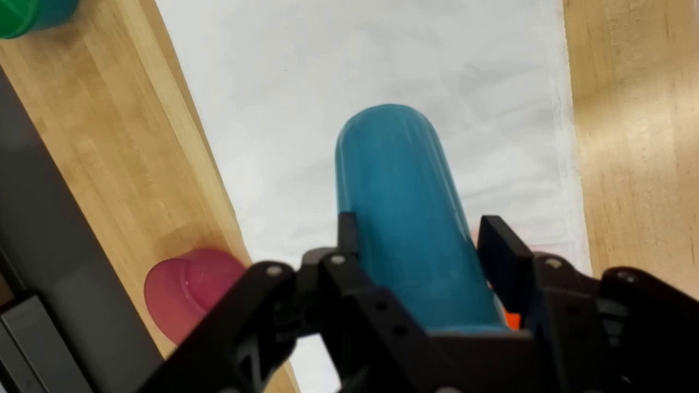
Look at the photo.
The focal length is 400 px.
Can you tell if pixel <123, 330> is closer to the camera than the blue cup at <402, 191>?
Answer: no
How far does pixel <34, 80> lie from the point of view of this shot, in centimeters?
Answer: Its depth is about 43.6 centimeters.
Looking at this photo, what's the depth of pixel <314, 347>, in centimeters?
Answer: Roughly 44.5 centimeters.
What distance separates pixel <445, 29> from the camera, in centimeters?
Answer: Roughly 29.7 centimeters.
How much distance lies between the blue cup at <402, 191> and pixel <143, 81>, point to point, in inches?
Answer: About 13.2 inches apart.
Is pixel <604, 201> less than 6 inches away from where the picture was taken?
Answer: no
